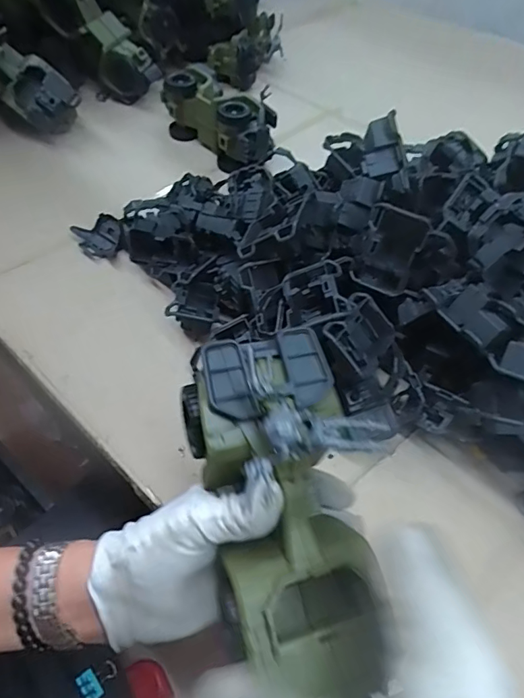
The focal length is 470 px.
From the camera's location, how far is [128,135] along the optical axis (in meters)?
0.73

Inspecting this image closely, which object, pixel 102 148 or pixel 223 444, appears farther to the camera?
pixel 102 148

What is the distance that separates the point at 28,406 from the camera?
1151 millimetres

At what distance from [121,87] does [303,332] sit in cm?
65.9

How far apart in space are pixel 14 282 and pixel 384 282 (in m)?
0.38

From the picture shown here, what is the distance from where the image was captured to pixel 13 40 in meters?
0.65

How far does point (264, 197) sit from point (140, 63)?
411mm

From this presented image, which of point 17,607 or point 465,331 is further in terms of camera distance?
point 465,331

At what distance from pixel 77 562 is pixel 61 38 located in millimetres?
738

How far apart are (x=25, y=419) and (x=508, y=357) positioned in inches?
44.61

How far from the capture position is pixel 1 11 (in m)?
0.62

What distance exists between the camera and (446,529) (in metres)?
0.37

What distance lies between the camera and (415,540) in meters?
0.20

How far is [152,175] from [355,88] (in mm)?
555

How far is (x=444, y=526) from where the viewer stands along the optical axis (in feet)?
1.22

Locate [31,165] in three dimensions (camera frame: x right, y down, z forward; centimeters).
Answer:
(-33.2, -26.3, 67.1)

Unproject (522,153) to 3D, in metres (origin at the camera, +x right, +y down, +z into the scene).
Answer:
(0.231, -0.173, 0.424)

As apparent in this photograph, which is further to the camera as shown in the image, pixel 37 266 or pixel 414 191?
pixel 37 266

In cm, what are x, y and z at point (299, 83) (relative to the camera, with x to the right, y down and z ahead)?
(7.5, -53.8, 96.1)

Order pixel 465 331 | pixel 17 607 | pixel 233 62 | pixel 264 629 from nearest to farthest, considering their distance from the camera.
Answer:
pixel 264 629, pixel 17 607, pixel 465 331, pixel 233 62

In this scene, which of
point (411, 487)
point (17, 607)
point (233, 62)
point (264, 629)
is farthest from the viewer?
point (233, 62)

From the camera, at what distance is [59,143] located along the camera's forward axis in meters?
0.67

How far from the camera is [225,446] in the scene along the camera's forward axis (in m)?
0.24
